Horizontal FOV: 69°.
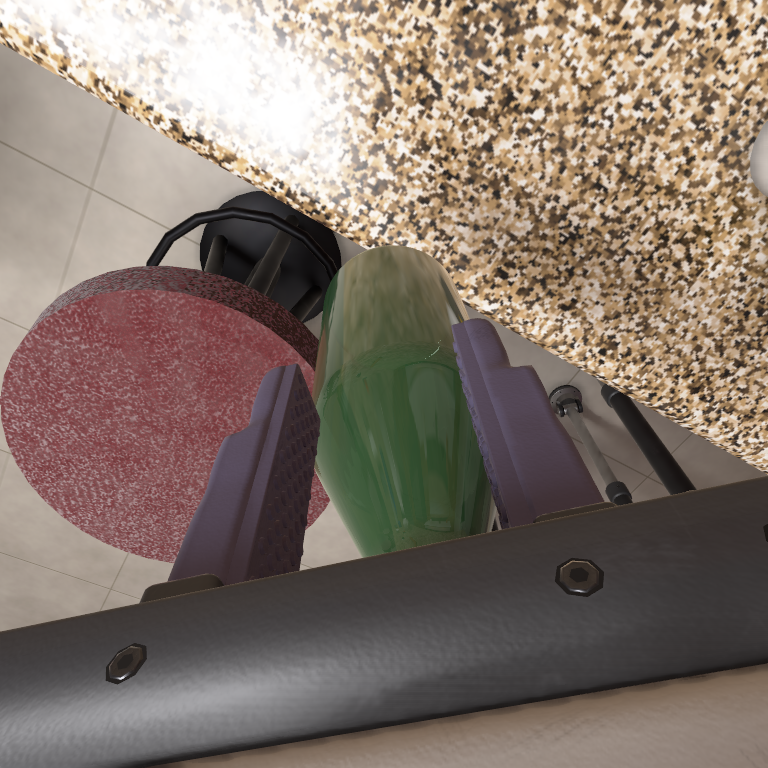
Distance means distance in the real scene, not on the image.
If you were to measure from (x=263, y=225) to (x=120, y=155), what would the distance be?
359 mm

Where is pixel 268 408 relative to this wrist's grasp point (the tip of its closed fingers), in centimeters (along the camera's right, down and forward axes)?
(-2.7, 0.8, -2.1)

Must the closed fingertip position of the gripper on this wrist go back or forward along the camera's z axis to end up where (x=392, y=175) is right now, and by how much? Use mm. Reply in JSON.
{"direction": "forward", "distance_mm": 278}

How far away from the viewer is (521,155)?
0.426 meters

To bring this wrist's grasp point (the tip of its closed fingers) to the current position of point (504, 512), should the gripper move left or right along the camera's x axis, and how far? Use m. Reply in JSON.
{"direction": "right", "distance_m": 0.019}

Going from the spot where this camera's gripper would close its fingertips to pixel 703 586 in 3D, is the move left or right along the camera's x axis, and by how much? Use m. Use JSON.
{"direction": "right", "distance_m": 0.030}

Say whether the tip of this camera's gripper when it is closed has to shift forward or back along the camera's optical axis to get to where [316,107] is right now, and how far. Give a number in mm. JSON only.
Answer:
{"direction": "forward", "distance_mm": 254}

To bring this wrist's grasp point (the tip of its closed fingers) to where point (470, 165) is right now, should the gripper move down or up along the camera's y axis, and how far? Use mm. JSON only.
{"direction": "up", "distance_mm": 165}

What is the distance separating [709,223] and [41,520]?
6.779ft

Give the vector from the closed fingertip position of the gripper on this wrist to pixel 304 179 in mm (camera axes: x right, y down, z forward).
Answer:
(-61, -156, 279)

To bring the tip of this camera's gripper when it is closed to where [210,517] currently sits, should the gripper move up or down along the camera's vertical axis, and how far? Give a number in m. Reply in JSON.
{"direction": "down", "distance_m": 0.027}

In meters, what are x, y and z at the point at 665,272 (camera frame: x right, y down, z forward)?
(0.239, -0.095, 0.474)

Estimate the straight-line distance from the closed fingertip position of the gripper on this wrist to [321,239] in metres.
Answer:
1.287

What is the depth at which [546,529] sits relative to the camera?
0.063 meters

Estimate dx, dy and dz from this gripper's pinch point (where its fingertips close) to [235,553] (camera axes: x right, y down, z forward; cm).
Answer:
(-2.4, 3.1, -6.0)

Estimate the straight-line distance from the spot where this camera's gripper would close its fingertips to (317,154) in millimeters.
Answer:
324

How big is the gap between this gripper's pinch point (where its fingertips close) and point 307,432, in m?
0.027

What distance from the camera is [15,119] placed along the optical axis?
1259 mm

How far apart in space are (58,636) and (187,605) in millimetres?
17

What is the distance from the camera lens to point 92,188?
133.6 cm
